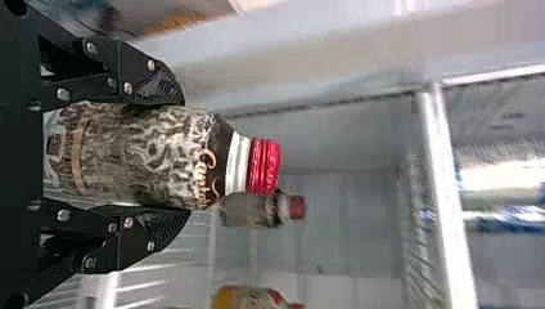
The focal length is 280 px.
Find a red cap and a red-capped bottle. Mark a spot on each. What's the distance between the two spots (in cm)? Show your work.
Red cap: pixel (265, 155), depth ≈ 15.2 cm
Red-capped bottle: pixel (163, 155), depth ≈ 13.7 cm
Difference in the image plane ≈ 4.9 cm
Depth difference = 15.2 - 13.7 = 1.5 cm
Distance = √(difference in the image plane² + depth difference²) = √(4.9² + 1.5²) = 5.1 cm
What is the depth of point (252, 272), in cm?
53.9
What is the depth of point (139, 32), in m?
1.204
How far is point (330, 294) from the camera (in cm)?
49.3
